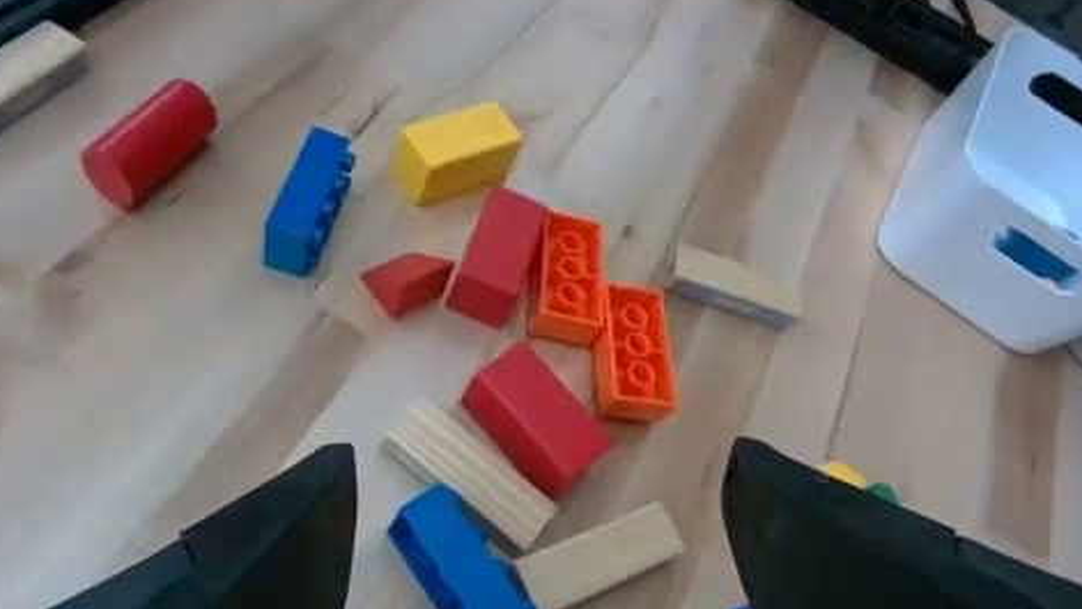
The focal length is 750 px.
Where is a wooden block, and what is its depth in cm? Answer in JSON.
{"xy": [591, 561], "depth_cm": 30.5}
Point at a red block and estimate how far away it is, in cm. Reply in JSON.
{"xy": [520, 403], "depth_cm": 31.5}
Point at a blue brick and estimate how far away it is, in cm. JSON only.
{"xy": [478, 598], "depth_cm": 26.9}
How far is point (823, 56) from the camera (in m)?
0.571
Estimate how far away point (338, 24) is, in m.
0.442
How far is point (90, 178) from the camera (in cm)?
33.6
